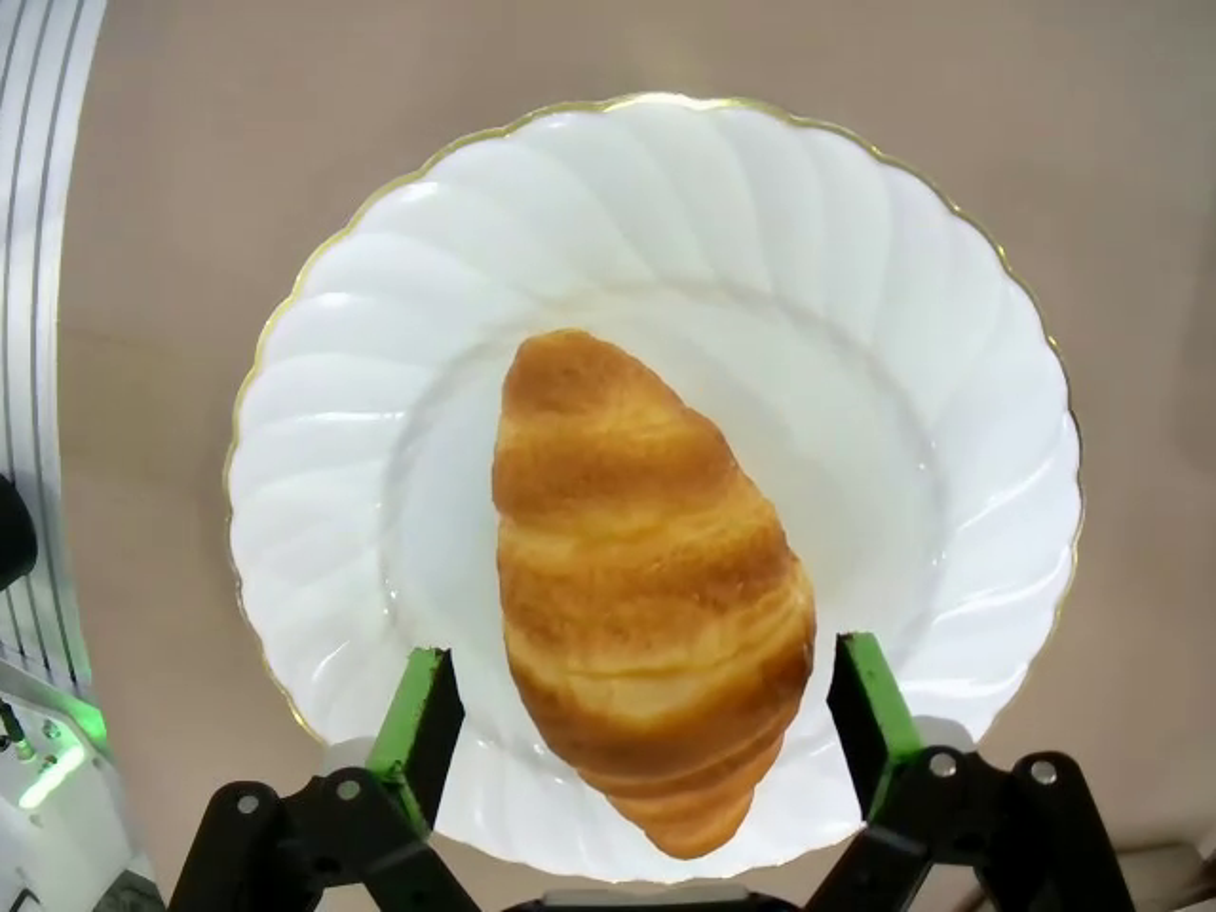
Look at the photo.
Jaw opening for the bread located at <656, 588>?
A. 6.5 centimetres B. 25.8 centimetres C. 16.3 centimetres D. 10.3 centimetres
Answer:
A.
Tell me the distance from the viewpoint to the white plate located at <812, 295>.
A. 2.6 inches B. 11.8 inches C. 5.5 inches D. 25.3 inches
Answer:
C.
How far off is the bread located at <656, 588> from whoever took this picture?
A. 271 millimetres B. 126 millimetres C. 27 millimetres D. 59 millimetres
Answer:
B.
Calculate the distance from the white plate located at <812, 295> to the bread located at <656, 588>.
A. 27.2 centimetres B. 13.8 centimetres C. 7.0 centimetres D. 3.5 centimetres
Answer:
C.
